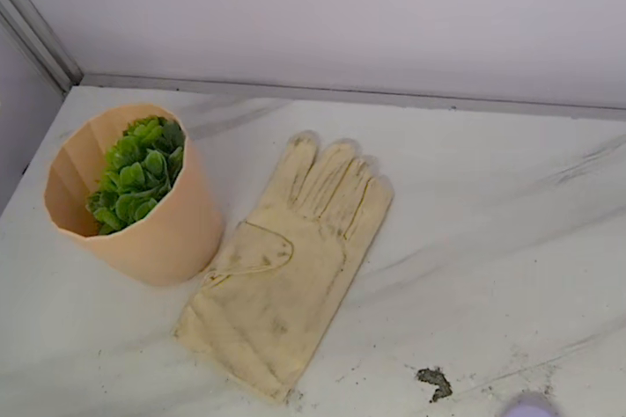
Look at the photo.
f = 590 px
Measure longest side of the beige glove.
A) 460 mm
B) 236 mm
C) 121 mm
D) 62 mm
B
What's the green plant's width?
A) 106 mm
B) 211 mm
A
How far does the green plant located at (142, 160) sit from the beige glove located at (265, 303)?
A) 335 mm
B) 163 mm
B
